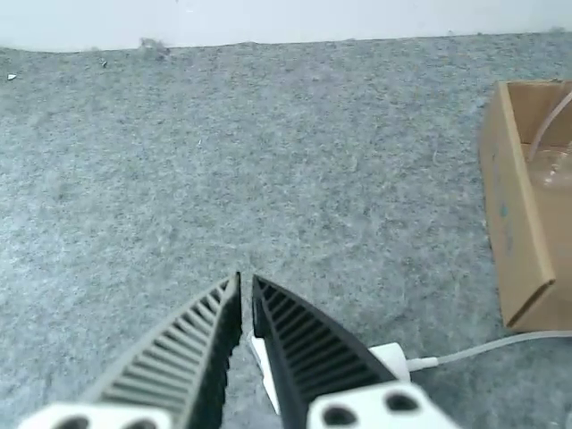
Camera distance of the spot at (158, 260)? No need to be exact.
0.24m.

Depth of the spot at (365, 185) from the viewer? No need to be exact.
0.26m.

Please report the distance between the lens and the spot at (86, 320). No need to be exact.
0.23m.

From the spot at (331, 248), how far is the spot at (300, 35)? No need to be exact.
0.26m.

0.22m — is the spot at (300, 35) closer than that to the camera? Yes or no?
No.

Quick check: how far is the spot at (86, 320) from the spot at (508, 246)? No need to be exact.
0.23m.

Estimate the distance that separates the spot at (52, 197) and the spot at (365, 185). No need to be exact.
0.21m.

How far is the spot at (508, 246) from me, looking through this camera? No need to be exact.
0.21m.

